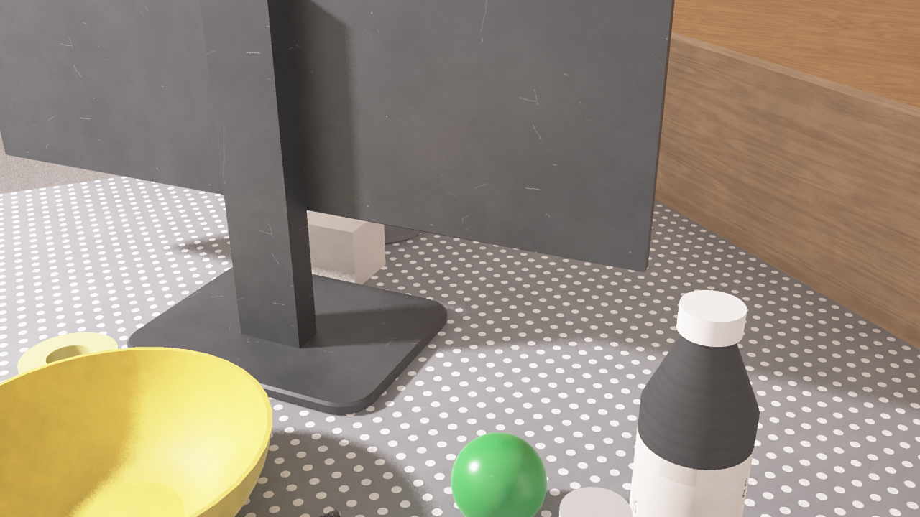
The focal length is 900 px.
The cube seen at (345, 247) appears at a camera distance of 795 mm.
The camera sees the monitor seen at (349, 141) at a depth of 636 mm.
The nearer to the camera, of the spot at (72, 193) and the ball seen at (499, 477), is the ball seen at (499, 477).
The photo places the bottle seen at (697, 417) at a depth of 413 mm.
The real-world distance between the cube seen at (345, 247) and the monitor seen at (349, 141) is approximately 176 mm.
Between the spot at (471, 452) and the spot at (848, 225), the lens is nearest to the spot at (471, 452).
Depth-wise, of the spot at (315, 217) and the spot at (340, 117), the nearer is the spot at (340, 117).
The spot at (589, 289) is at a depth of 809 mm.
